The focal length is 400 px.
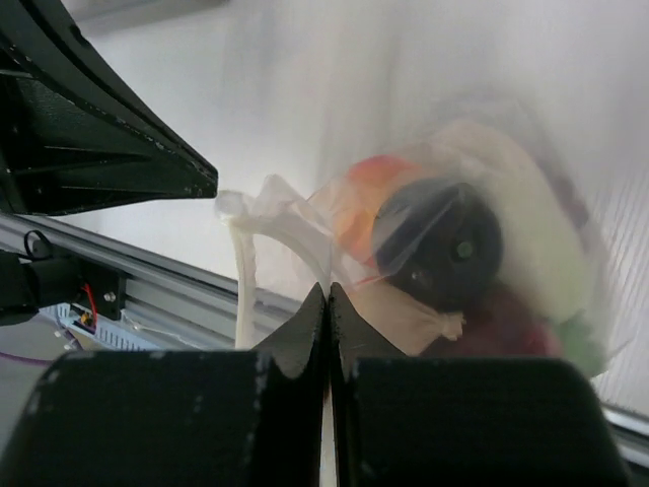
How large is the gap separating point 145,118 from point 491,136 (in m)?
0.27

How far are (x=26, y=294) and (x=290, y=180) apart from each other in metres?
0.36

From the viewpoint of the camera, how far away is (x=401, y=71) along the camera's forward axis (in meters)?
0.35

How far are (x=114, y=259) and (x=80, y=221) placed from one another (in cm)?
9.3

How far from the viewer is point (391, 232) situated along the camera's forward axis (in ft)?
1.07

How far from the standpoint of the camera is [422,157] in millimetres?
346

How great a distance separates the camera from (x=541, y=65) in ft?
1.00

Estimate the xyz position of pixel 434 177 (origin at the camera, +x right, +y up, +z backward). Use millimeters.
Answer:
(99, 51, -331)

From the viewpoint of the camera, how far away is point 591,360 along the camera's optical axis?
0.30m

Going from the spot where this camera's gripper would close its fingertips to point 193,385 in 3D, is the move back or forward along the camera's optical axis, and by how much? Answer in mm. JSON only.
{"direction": "back", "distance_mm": 116}

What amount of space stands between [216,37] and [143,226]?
25.4 centimetres

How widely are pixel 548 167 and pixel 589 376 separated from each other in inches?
6.73

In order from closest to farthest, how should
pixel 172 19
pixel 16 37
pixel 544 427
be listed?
pixel 544 427 → pixel 16 37 → pixel 172 19

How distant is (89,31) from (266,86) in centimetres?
28.9

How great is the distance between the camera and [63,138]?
0.551 ft

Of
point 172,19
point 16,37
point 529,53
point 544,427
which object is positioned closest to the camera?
point 544,427

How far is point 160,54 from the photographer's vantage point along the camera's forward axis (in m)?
0.47

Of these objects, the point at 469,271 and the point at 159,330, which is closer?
the point at 469,271

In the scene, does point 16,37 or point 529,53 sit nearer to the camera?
point 16,37

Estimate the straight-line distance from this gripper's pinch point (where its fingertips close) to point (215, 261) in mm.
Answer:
348

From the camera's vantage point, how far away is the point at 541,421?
3.0 cm

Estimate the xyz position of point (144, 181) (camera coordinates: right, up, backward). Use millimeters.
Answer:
(-83, 27, -193)

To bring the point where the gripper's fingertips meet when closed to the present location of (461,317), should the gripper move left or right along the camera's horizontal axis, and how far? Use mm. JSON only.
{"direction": "right", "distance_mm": 119}

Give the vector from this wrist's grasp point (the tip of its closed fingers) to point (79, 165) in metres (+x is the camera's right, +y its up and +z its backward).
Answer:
(-0.104, 0.048, -0.028)

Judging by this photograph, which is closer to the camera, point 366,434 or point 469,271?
point 366,434

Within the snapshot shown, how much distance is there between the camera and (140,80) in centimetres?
49.3

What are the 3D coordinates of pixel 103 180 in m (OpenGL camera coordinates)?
(-0.100, 0.027, -0.188)
